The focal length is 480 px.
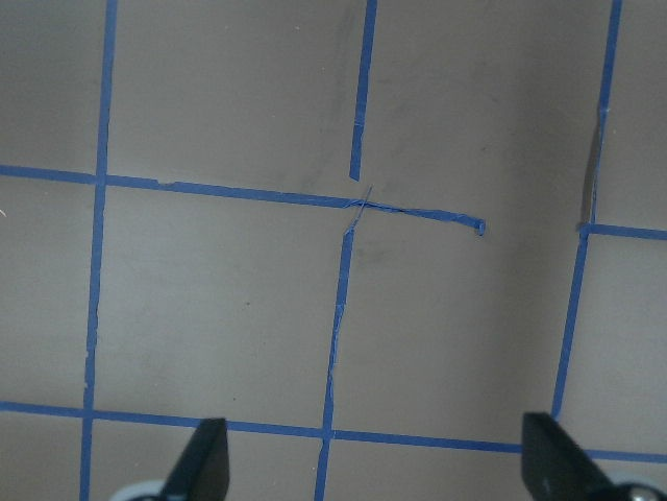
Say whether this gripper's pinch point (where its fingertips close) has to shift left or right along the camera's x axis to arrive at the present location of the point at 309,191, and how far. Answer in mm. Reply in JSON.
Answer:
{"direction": "left", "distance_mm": 37}

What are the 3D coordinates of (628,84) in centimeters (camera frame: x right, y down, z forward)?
(28.8, -16.5, 47.2)

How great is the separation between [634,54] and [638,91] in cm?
3.5

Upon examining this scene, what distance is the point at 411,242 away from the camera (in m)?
0.48

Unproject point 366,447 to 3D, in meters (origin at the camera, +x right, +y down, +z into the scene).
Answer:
(0.033, 0.204, 0.505)

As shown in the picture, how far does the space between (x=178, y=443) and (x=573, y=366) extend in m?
0.42

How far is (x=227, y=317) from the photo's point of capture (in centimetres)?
48.6

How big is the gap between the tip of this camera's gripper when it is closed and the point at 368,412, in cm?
35.8

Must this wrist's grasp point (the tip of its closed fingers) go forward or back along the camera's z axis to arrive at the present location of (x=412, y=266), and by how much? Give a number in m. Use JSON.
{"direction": "forward", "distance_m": 0.325}

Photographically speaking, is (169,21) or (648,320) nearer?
(169,21)

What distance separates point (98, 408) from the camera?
0.49 meters

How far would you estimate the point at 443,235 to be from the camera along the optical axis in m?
0.48

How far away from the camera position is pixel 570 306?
0.49 meters

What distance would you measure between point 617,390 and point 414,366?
0.714 ft

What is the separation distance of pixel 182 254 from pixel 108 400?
16.9cm

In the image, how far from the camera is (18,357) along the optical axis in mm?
484

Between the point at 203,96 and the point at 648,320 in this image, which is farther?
the point at 648,320

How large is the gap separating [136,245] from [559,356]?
443 mm

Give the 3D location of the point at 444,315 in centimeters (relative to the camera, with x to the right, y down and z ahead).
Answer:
(11.2, 6.5, 49.2)

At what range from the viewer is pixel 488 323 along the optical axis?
495mm

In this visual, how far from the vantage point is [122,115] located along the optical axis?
461mm

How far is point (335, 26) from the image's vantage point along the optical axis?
45.8cm

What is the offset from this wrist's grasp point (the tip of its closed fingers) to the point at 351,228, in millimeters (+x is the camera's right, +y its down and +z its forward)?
(5, -82, 319)

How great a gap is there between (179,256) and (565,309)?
0.39 m

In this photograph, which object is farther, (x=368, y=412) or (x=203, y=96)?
(x=368, y=412)
